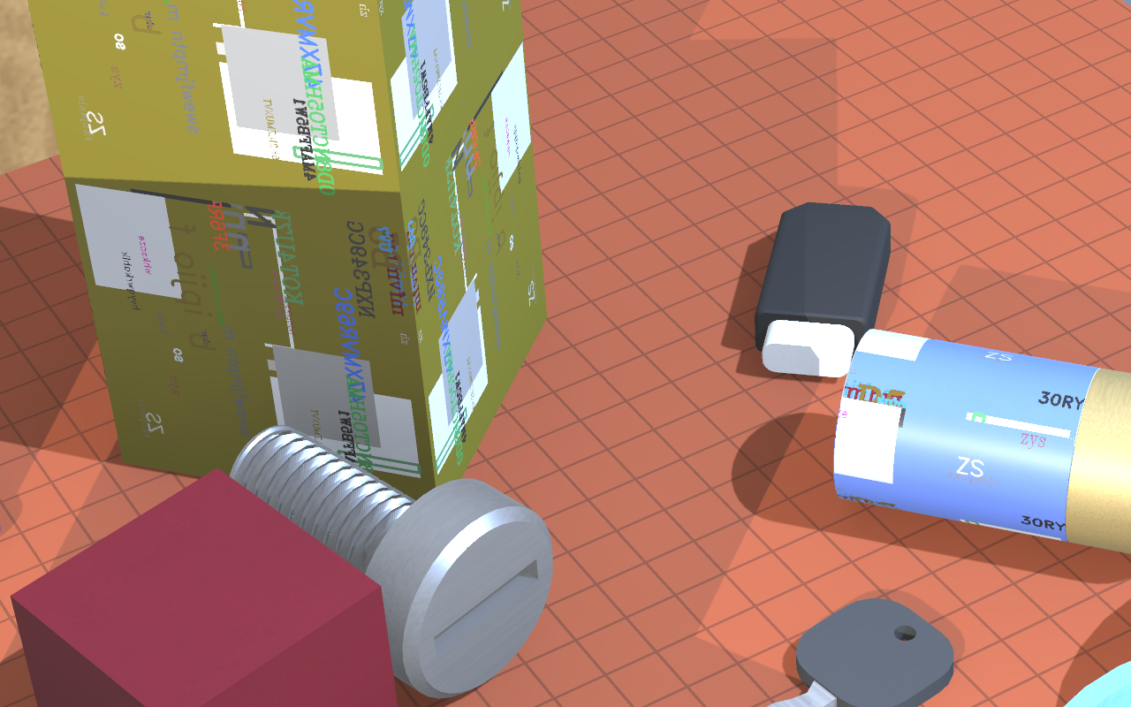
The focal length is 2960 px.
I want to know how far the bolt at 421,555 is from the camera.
514 mm
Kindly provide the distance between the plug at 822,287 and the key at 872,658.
100 mm
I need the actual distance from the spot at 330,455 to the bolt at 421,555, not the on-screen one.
44 mm
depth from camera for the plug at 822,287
605 mm
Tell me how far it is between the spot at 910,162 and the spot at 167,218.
187 mm
